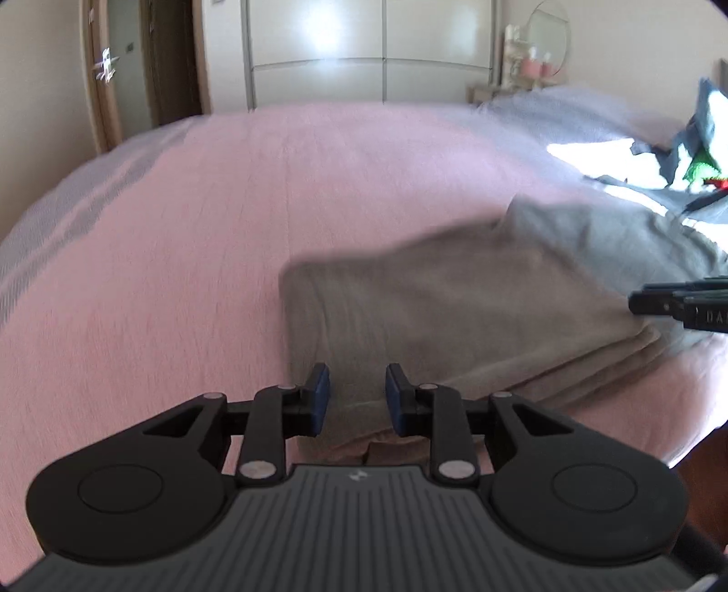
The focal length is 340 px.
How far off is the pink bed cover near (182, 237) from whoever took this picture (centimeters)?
37.5 cm from the camera.
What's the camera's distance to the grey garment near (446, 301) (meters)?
0.222 m.
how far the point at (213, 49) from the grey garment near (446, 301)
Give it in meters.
Roughly 2.175 m in a straight line.
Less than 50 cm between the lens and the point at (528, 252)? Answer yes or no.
yes
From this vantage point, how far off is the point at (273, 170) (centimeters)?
The camera is 55.9 cm from the point at (273, 170).
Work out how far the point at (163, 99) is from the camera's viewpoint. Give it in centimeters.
About 230.9 cm from the camera.
